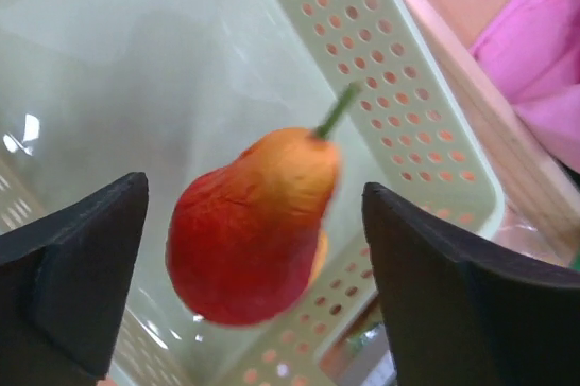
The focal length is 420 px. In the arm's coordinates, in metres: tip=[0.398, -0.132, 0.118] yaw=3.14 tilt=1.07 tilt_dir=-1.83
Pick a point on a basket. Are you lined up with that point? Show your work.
Basket: at (107, 28)
Spot straight below the gripper: (253, 188)
Error right in the image: about -0.048 m
Error up in the image: about 0.090 m
Image right, in the arm's axes = (cos(yaw), sin(yaw)) = (cos(3.14), sin(3.14)) = (-1.000, 0.002)
Image up, in the arm's axes = (-sin(yaw), cos(yaw)) = (-0.002, -1.000)
Move = error right * image right + error up * image up = -0.048 * (-1.000, 0.002) + 0.090 * (-0.002, -1.000) = (0.048, -0.090) m
New position = tip + move = (0.398, -0.132) + (0.048, -0.090) = (0.446, -0.222) m
Length of the move = sqrt(0.048^2 + (-0.090)^2) = 0.102 m
Lined up (within 0.02 m)? 0.102 >= 0.02, so no
